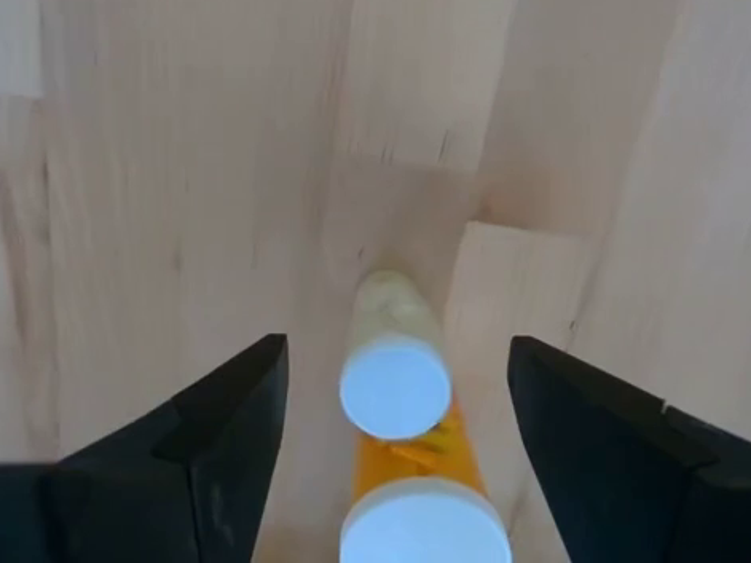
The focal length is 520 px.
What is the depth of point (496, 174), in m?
0.17
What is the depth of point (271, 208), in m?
0.17
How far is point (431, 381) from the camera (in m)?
0.12
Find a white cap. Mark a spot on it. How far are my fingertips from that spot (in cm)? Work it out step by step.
Where the fingertips would meet: at (399, 357), depth ≈ 10.9 cm
White cap: at (423, 520), depth ≈ 12.5 cm
Forward = object depth - fingertip depth = 12.5 - 10.9 = 1.6 cm
Right of the fingertips ≈ 0.8 cm
Down from the fingertips ≈ 4.3 cm
Total distance = √(forward² + right² + down²) = √(1.6² + 0.8² + 4.3²) = 4.7 cm
